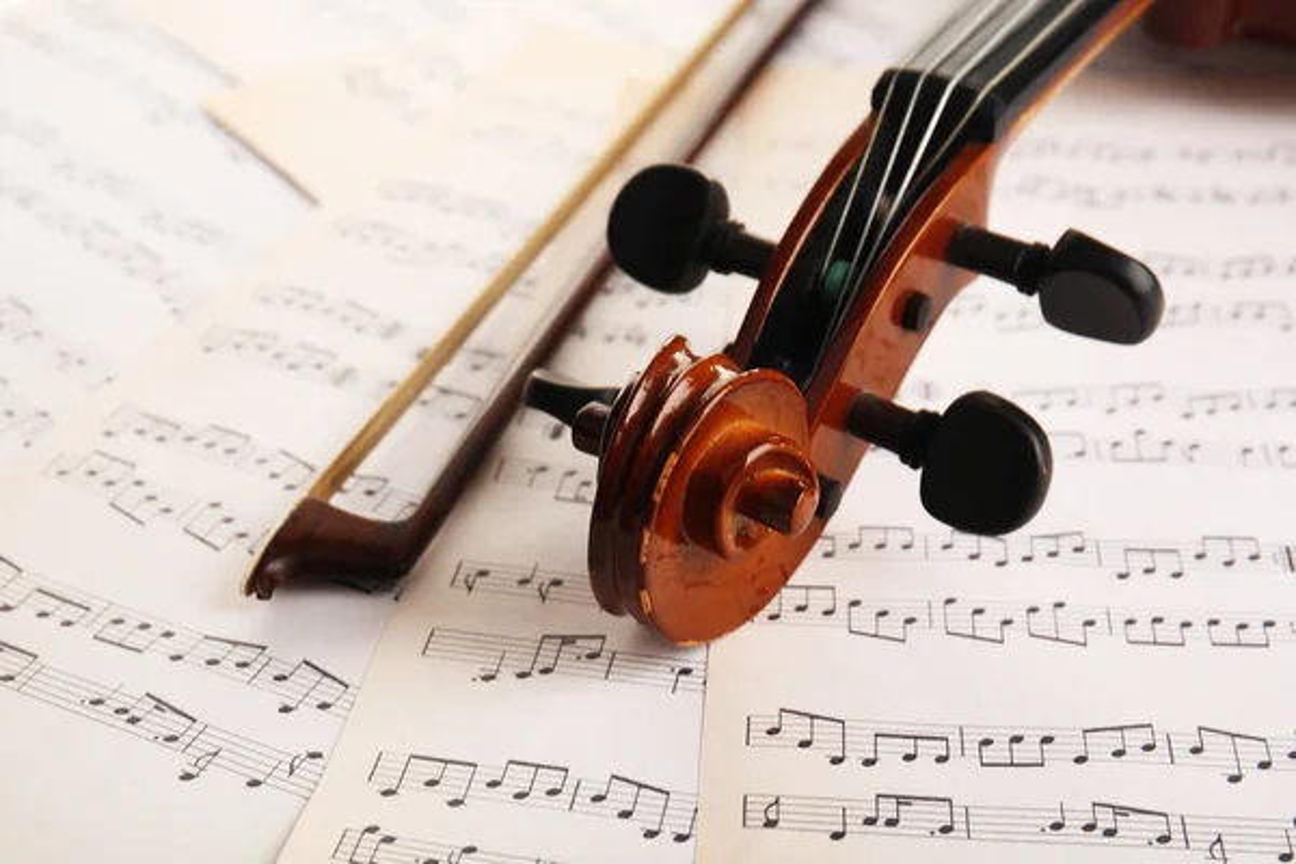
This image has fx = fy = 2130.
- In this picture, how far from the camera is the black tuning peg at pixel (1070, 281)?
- Roughly 38.2 cm.
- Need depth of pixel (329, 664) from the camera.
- The camera is 39.4 cm from pixel (329, 664).
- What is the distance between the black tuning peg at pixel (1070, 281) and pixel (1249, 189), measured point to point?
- approx 16.0 cm
